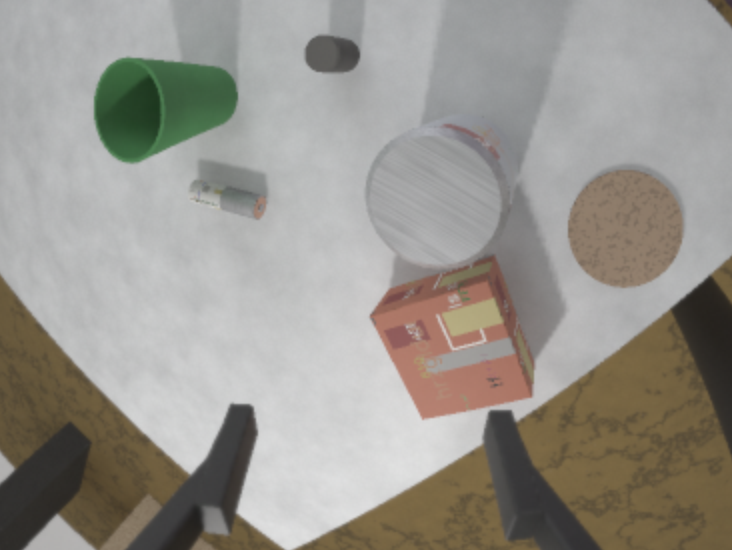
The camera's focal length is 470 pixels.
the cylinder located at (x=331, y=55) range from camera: 11.1 inches.
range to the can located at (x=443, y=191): 8.7 inches.
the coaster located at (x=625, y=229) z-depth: 11.5 inches.
